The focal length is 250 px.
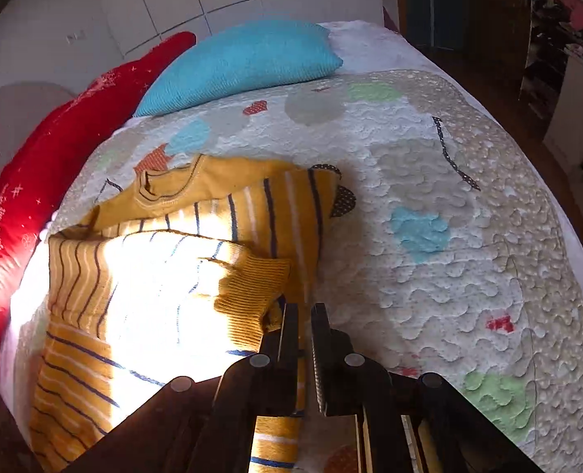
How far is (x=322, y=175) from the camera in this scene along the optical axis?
233 mm

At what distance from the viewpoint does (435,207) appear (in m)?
0.207

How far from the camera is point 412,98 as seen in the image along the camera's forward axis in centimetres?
29.8

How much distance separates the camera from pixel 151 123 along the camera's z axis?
1.539 feet

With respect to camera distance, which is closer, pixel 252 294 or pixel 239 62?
pixel 252 294

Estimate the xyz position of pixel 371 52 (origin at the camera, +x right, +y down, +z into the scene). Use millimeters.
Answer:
(201, -477, 501)

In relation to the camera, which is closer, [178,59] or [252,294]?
[252,294]

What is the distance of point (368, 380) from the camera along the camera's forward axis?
0.064 meters

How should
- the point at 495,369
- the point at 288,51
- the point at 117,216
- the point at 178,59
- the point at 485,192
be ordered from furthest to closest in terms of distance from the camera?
the point at 178,59
the point at 288,51
the point at 117,216
the point at 485,192
the point at 495,369

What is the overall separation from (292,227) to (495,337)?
19.1cm

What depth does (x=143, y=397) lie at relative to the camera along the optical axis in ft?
0.522

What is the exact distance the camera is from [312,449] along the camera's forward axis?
0.419ft

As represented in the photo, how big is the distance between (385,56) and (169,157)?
0.535m

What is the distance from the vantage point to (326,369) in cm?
7.4

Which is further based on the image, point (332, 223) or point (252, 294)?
point (332, 223)

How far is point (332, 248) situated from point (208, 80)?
0.404 meters

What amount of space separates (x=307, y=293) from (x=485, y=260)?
6.10 inches

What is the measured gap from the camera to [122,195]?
34.0 centimetres

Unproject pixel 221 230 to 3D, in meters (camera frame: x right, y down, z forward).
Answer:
(-0.065, -0.006, 0.229)

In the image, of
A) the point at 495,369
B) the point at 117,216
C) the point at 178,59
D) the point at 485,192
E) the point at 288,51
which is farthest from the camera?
the point at 178,59

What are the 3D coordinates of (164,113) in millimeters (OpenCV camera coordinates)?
(-277, -269, 456)

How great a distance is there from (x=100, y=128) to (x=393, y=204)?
0.750 meters

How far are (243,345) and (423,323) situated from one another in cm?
13.1
